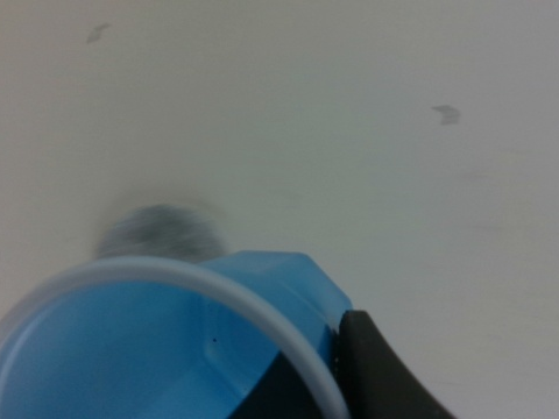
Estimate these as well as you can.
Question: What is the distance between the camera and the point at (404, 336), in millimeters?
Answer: Approx. 292 millimeters.

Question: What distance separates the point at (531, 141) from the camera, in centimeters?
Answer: Approx. 29.3 centimeters.

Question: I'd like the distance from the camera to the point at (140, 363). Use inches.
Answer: Approx. 5.5 inches.

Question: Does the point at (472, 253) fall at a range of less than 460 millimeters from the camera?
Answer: Yes.

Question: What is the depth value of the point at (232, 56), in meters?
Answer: Approx. 0.329 meters.

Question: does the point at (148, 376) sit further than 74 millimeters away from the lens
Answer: Yes.

